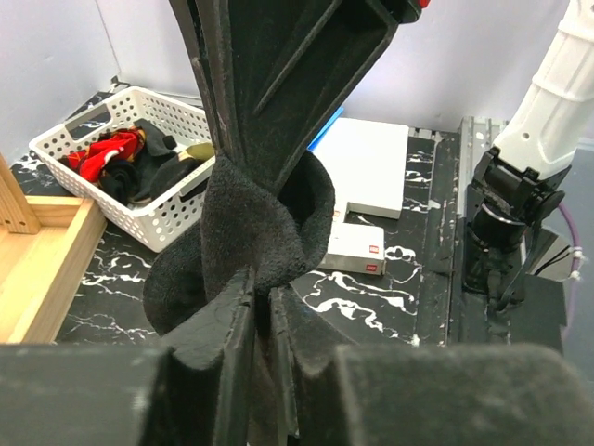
At what distance from the camera does the point at (48, 238) appear, in cm? Format: JSON
Answer: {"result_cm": 55.5}
Camera-to-point at (46, 199) range, in cm? Format: JSON
Answer: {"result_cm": 54.4}
What's the range from the camera to the point at (278, 205), in cm? Format: JSON
Answer: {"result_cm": 12.9}
camera to the point at (416, 286) distance pls
Give it in cm. Format: JSON
Answer: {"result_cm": 51.7}
The point at (278, 205) from the point at (43, 251), distance, in cm? Format: JSON
Answer: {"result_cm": 54.2}
Of the two, the point at (43, 251) and the point at (442, 32), which is closest to the camera? Format: JSON
Answer: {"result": "point at (43, 251)"}
